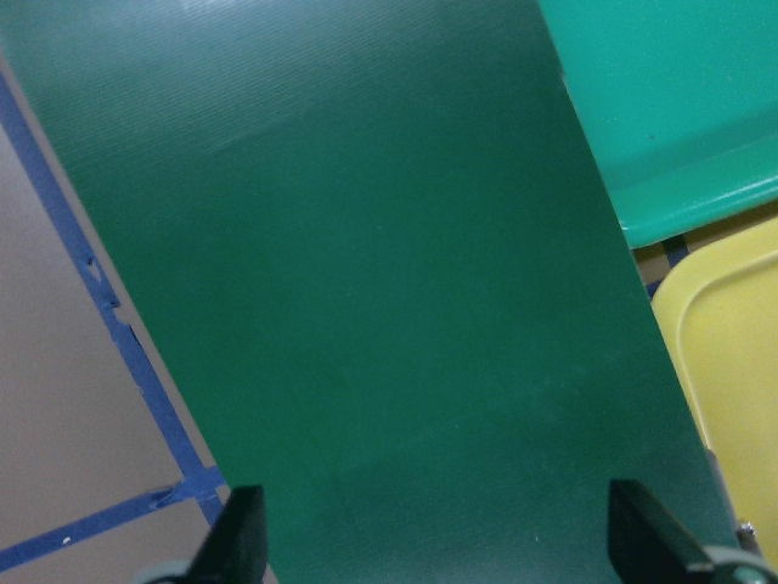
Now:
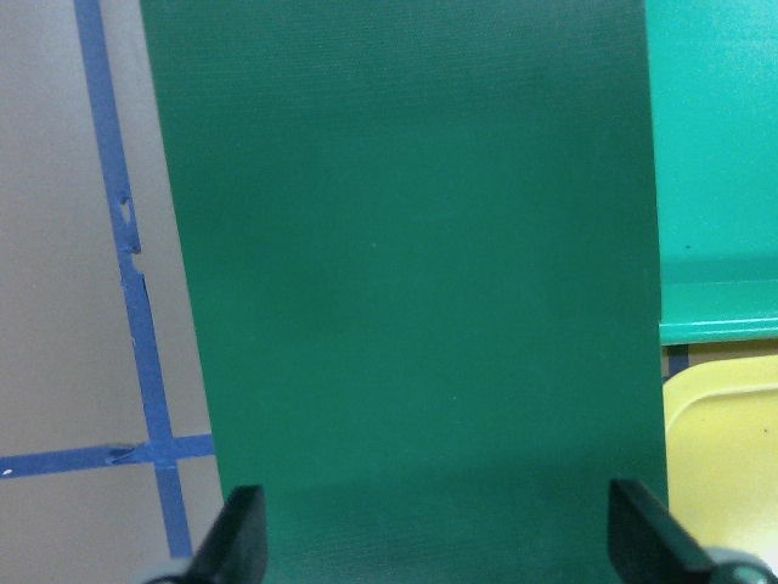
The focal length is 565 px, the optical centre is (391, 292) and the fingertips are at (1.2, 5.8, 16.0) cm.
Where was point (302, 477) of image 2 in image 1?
[312, 473]
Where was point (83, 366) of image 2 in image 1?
[102, 425]
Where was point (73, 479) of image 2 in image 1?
[127, 531]
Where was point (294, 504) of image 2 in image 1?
[302, 498]
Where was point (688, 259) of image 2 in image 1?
[657, 149]
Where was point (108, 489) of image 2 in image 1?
[161, 532]
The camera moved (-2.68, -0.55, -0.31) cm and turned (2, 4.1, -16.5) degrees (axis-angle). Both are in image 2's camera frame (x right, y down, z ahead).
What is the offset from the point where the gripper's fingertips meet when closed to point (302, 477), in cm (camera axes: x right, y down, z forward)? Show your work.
Match in image 1: (312, 473)
Lens distortion: small
With the camera's turn undone = (312, 473) rotated by (-2, -4.1, 16.5) degrees = (217, 461)
Shift in x = 217 - 302 = -85 px
Pixels from centre = 217 - 391 = -174 px
Depth = (focal length * move right - pixels from centre * move ahead) / shift = (565 * (-2.68) - (-174) * (-0.31)) / (-85) = (-1514.2 - 53.94) / (-85) = -1568.14 / (-85) = 18.4 cm
Right of the camera = (x - centre x) * depth / focal length = (302 - 391) * 18.4 / 565 = -2.9 cm
Down from the camera = (y - centre y) * depth / focal length = (477 - 292) * 18.4 / 565 = 6.0 cm
Offset = (right, down, depth) - fingertips = (-2.9, 6.0, 18.4) - (1.2, 5.8, 16.0) = (-4.1, 0.2, 2.4) cm
Between the fingers? no
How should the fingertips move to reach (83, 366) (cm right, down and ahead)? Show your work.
Match in image 1: (102, 425)
Lens distortion: small
With the camera's turn undone = (102, 425) rotated by (-2, -4.1, 16.5) degrees = (17, 354)
Shift in x = 17 - 83 = -66 px
Pixels from centre = 17 - 391 = -374 px
Depth = (focal length * move right - pixels from centre * move ahead) / shift = (565 * (-2.68) - (-374) * (-0.31)) / (-66) = (-1514.2 - 115.94) / (-66) = -1630.14 / (-66) = 24.7 cm
Right of the camera = (x - centre x) * depth / focal length = (83 - 391) * 24.7 / 565 = -13.5 cm
Down from the camera = (y - centre y) * depth / focal length = (366 - 292) * 24.7 / 565 = 3.2 cm
Offset = (right, down, depth) - fingertips = (-13.5, 3.2, 24.7) - (1.2, 5.8, 16.0) = (-14.7, -2.6, 8.7) cm
Between the fingers? no
